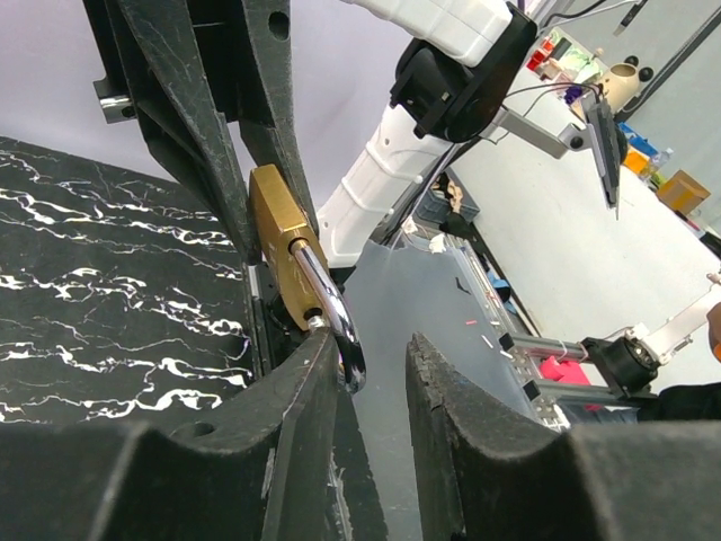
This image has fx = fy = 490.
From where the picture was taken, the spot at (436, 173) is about 0.88 m away.
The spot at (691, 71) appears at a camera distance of 2.48 m.
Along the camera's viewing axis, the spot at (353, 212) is 0.54 m out.
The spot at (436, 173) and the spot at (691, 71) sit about 2.43 m from each other.
